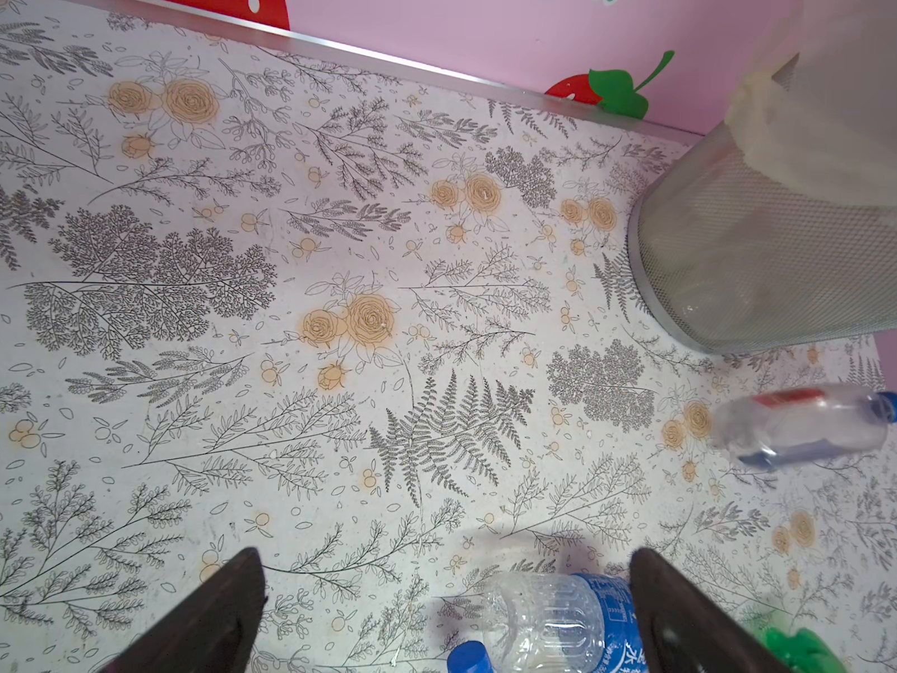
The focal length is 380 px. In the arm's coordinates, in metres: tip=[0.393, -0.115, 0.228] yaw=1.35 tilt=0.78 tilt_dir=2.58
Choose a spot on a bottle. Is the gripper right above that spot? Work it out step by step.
Bottle: at (561, 622)
Where the gripper would land: (368, 489)
Gap right in the picture ≈ 0.135 m
Gap up in the picture ≈ -0.085 m
Picture right, in the arm's axes = (cos(yaw), sin(yaw)) = (cos(1.35), sin(1.35)) = (0.219, 0.976)
Picture up, in the arm's axes = (-sin(yaw), cos(yaw)) = (-0.976, 0.219)
Move = gap right × picture right + gap up × picture up = 0.135 × (0.219, 0.976) + (-0.085) × (-0.976, 0.219) = (0.113, 0.113) m
Target = tip + move = (0.393, -0.115) + (0.113, 0.113) = (0.506, -0.002) m
Length of the move = √(0.113² + 0.113²) = 0.160 m
Lined up (within 0.02 m)? 0.160 ≥ 0.02, so no
